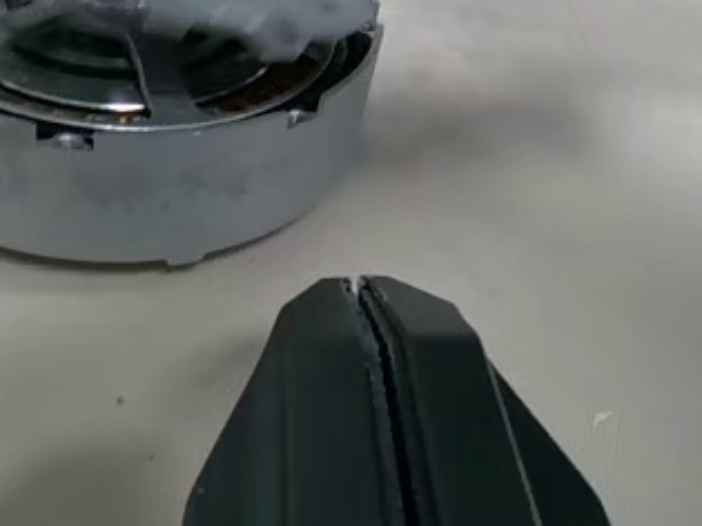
Question: Give the depth of the spot at pixel 301,54 relative to the camera. Tell me briefly.
Answer: Roughly 144 mm from the viewpoint.

Question: Give the depth of the spoked rotor at 103,139 relative to the camera. Tell me briefly.
Answer: Roughly 117 mm from the viewpoint.

Question: Give the depth of the spot at pixel 656,466 relative to the camera. Tell me briefly.
Answer: Roughly 128 mm from the viewpoint.

Question: Give the depth of the spot at pixel 18,449 relative to the camera. Tell me briefly.
Answer: Roughly 107 mm from the viewpoint.

Question: Give the depth of the spot at pixel 88,221 relative to the camera. Tell me briefly.
Answer: Roughly 126 mm from the viewpoint.

Question: Give the depth of the spot at pixel 600,72 relative to the camera. Tell me briefly.
Answer: Roughly 215 mm from the viewpoint.

Question: State how much farther from the camera the spot at pixel 364,143 is than the spot at pixel 137,322. Tell me briefly.
Answer: By about 47 mm.

Question: In three-dimensional space, how far apart are the spot at pixel 364,143 and the spoked rotor at 103,139? Tell me briefly.
Answer: Straight line: 68 mm.

